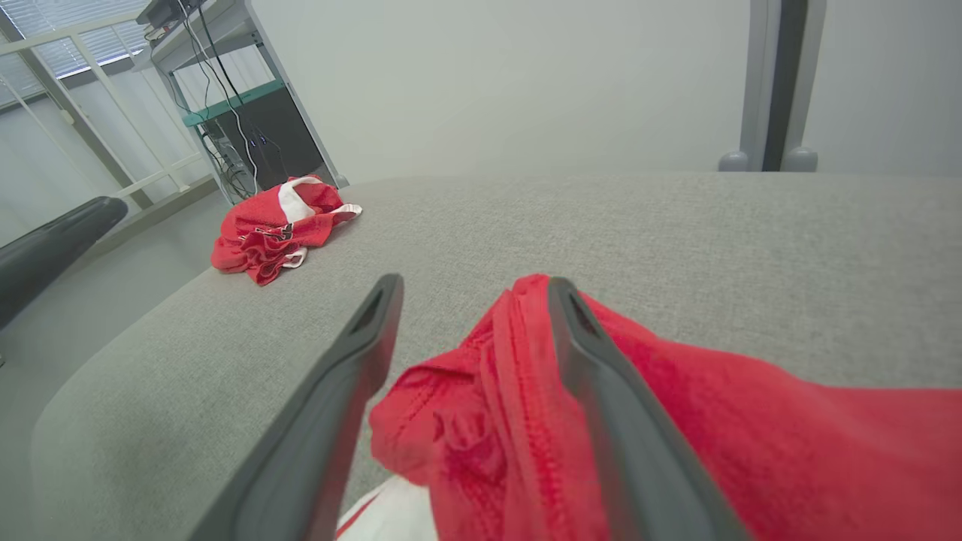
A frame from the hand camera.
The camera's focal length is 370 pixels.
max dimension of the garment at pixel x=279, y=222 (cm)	14.8
